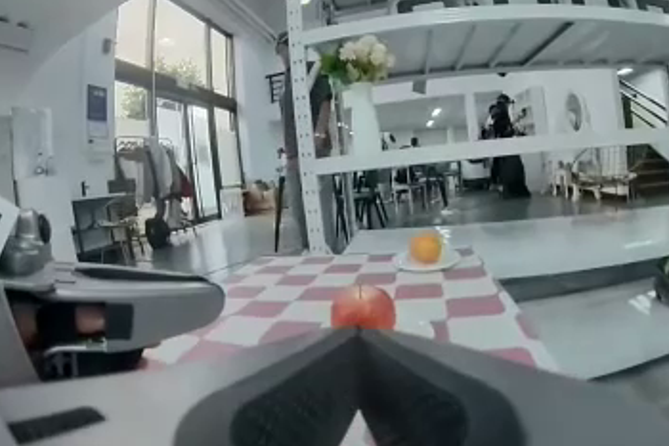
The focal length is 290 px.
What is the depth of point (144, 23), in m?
3.295
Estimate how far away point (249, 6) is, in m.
4.493
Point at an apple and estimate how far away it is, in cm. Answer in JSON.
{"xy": [366, 307], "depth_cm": 31.1}
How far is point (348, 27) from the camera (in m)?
0.828
